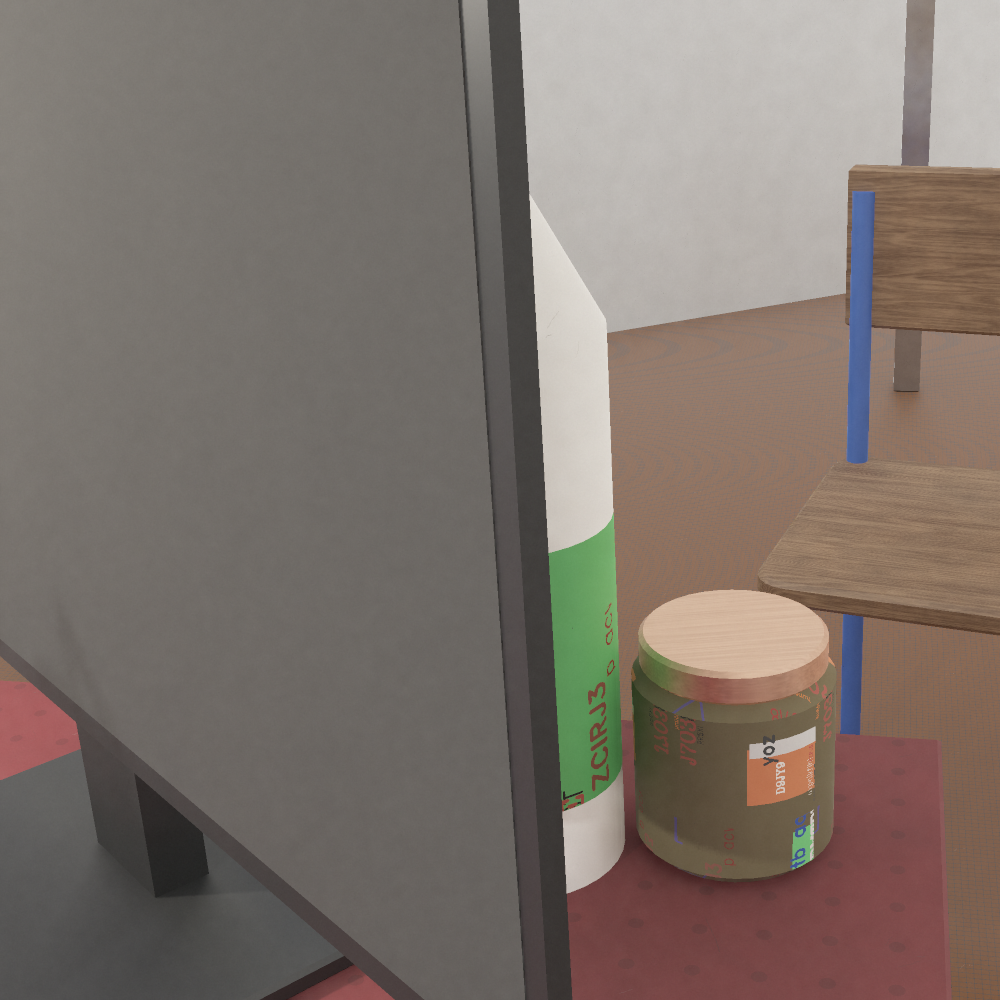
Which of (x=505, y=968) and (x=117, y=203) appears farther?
(x=117, y=203)

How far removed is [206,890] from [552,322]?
0.917 feet

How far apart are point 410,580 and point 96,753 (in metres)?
0.32

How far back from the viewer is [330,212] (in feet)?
1.27

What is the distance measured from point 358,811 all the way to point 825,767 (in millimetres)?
262

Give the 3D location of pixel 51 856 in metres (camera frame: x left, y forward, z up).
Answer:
(0.194, 0.698, -0.154)

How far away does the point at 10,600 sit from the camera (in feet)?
2.21

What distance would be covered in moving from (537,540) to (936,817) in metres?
0.40

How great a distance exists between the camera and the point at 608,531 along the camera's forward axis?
63.3 cm

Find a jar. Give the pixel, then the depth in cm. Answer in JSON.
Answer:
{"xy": [734, 734], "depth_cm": 63.5}

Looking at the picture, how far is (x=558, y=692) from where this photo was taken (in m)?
0.63

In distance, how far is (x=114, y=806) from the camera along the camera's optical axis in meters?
0.67

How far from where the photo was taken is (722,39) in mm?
4191

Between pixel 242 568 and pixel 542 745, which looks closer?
pixel 542 745

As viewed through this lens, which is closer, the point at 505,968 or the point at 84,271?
the point at 505,968

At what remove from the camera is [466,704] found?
400 mm

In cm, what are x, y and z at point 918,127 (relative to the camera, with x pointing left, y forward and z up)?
(-91.8, 353.8, 81.7)

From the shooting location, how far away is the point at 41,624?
25.63 inches
